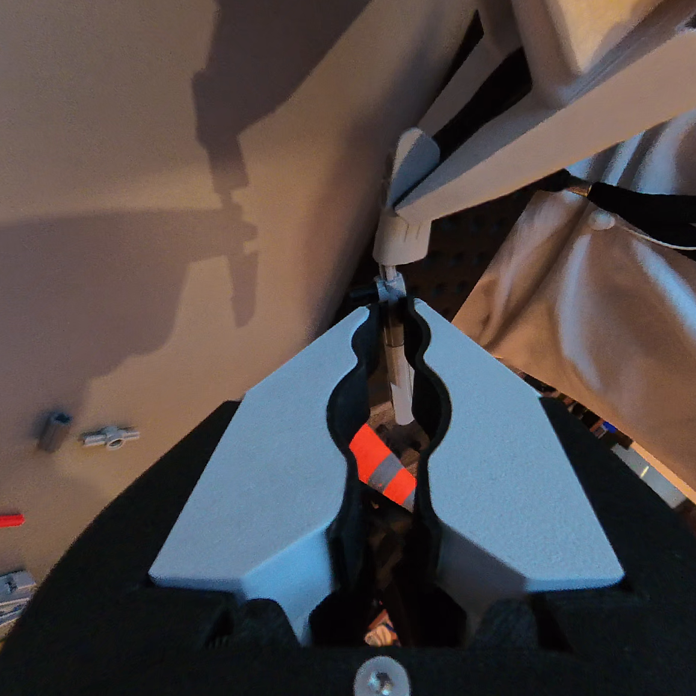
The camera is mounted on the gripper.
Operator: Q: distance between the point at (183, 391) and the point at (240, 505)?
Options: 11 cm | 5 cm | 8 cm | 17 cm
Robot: 17 cm
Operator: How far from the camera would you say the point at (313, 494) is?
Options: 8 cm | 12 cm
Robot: 8 cm
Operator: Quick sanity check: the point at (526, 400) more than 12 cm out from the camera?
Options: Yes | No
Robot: No
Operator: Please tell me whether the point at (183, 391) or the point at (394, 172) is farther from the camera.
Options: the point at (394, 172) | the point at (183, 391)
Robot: the point at (183, 391)
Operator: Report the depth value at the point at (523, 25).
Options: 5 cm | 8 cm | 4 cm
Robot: 8 cm
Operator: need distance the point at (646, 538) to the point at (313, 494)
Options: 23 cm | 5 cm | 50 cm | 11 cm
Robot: 5 cm
